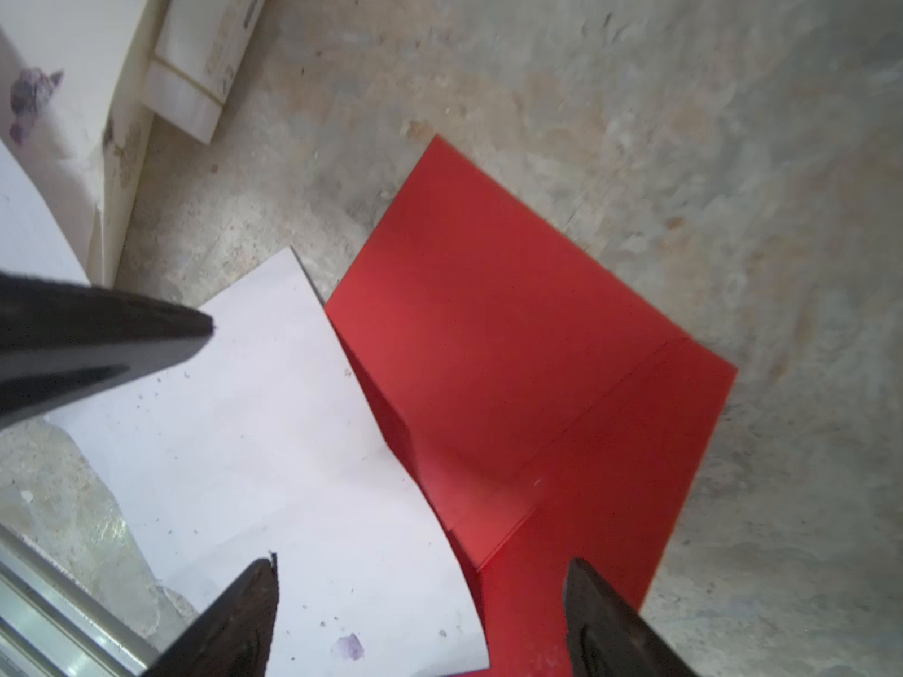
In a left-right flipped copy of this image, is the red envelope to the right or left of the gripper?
Left.

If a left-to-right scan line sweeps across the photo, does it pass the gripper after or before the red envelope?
Before.

